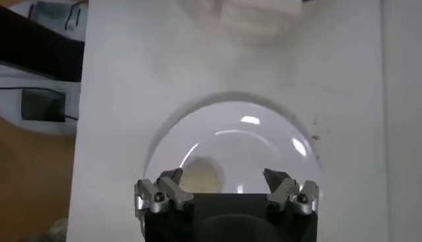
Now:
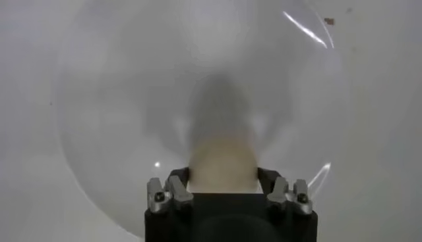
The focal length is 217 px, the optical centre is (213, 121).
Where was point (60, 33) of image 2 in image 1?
[148, 138]
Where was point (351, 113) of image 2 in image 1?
[328, 200]
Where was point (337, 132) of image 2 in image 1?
[318, 213]
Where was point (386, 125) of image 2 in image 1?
[354, 210]
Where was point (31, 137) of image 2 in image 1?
[123, 201]
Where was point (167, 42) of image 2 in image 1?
[212, 148]
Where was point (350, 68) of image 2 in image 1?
[329, 169]
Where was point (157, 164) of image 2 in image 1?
hidden
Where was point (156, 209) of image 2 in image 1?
on the gripper
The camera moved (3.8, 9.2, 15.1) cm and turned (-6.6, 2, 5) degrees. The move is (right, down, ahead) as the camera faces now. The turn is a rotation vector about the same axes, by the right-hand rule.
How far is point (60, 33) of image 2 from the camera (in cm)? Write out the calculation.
Same point in image 1: (148, 138)
Lens distortion: small
With the camera's turn undone = (148, 138) rotated by (6.6, -2, -5) degrees = (141, 119)
Disparity in y = 119 - 33 = 86 px
Pixels from centre = 119 - 121 = -2 px
Depth = (focal length × move down - pixels from centre × move ahead) / disparity = (217 × 9.2 - (-2) × 15.1) / 86 = (1996.4 - (-30.2)) / 86 = 2026.6 / 86 = 23.6 cm
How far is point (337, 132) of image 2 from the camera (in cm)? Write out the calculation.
Same point in image 1: (318, 213)
Lens distortion: small
With the camera's turn undone = (318, 213) rotated by (6.6, -2, -5) degrees = (311, 175)
Disparity in y = 175 - 132 = 43 px
Pixels from centre = 175 - 121 = 54 px
Depth = (focal length × move down - pixels from centre × move ahead) / disparity = (217 × 9.2 - 54 × 15.1) / 43 = (1996.4 - 815.4) / 43 = 1181 / 43 = 27.5 cm
